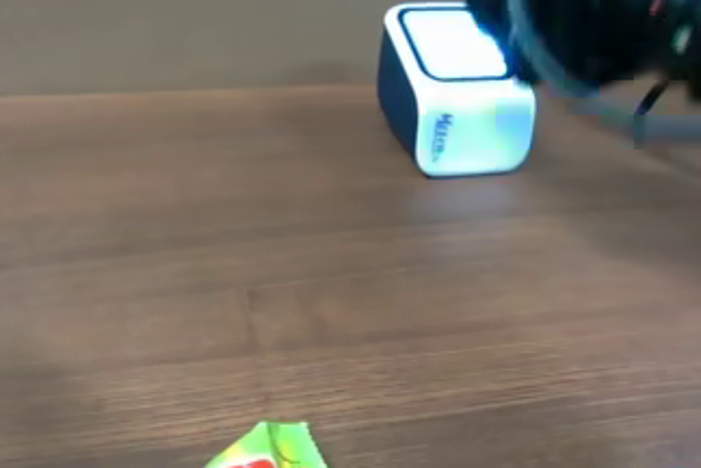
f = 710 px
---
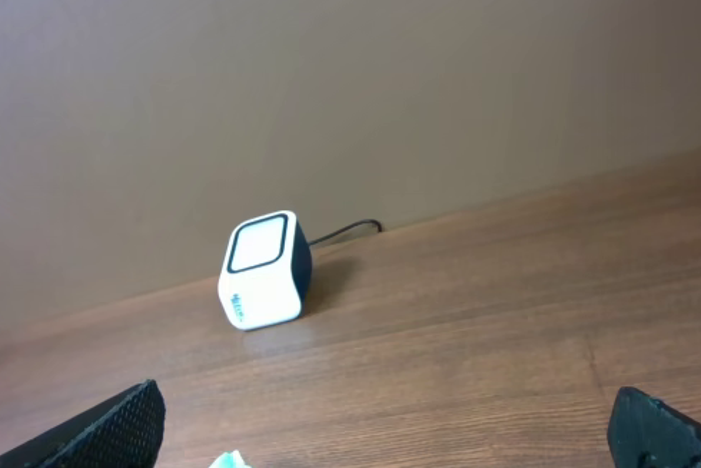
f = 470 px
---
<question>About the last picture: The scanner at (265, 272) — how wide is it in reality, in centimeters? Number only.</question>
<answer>10.7</answer>
